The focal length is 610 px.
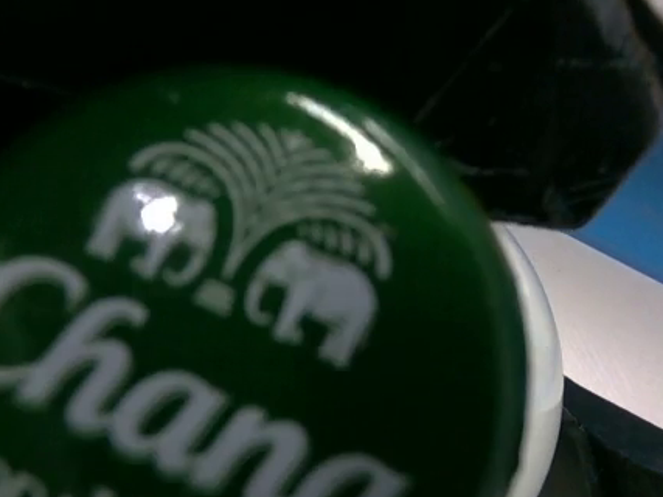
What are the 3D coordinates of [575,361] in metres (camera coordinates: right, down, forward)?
(0.158, 0.073, 0.384)

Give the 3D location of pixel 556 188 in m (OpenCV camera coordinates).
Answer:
(0.017, -0.005, 0.046)

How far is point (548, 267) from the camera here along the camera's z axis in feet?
1.377

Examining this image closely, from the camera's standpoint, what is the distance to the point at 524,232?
435mm

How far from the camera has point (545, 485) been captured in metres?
0.092

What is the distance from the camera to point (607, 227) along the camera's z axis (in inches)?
16.65

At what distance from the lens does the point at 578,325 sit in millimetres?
397

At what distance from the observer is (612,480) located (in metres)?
0.066

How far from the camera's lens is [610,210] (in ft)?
1.410

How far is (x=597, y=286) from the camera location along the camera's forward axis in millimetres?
409

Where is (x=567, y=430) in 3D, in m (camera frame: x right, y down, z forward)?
(0.034, 0.026, 0.085)

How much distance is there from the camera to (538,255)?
42.5cm
